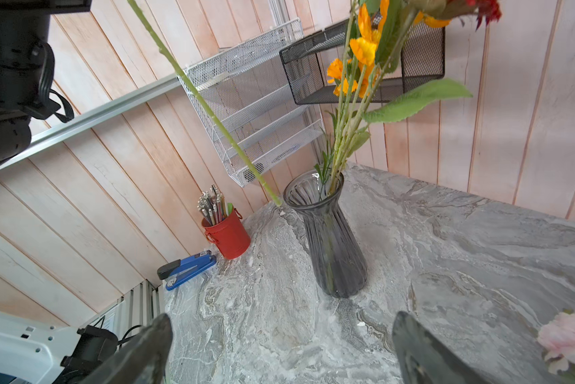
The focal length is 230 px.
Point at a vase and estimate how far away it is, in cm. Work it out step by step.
Location: (331, 243)
Opposite edges: (307, 172), (356, 293)
Span in the image = √((356 − 307)² + (293 − 172)²) = 131 px
Actual span ≈ 22.3 cm
Depth = focal length × actual span ÷ span in the image = 230 × 22.3 ÷ 131 = 39.2 cm
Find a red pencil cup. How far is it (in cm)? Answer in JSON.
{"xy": [227, 236], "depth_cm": 59.7}
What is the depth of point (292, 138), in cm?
70.8
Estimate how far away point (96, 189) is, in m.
0.592
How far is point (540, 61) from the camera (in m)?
0.336
